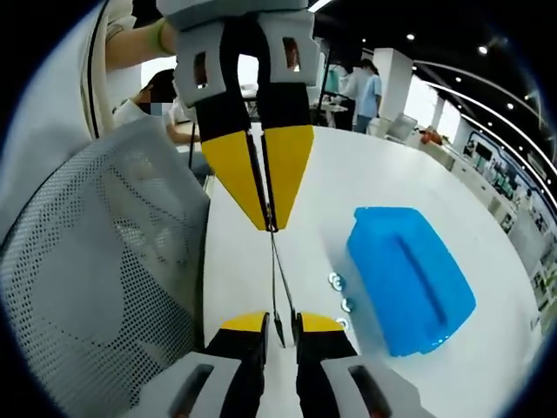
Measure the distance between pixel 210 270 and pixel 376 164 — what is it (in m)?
0.496

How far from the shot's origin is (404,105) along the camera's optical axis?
2556 millimetres

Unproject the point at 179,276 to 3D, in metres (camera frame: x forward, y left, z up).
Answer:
(0.170, 0.108, -0.058)

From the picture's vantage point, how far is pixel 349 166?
0.406 metres

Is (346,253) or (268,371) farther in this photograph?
(346,253)

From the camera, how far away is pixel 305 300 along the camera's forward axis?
0.166 meters

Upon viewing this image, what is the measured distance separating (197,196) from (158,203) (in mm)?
77

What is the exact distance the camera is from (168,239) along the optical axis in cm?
17.2

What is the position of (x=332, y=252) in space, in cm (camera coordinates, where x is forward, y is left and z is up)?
(21.2, -6.2, -3.7)

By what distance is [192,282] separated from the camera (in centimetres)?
18.3

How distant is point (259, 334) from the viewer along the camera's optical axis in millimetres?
72

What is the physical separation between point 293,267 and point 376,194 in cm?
24.6

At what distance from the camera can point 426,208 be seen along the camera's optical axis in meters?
0.325

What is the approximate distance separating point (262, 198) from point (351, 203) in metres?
0.249

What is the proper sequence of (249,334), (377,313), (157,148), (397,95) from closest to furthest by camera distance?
1. (249,334)
2. (377,313)
3. (157,148)
4. (397,95)

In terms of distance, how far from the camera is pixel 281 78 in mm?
61

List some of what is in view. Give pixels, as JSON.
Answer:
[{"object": "tweezers", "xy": [274, 286]}]

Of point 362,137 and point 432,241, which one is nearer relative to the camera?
point 432,241
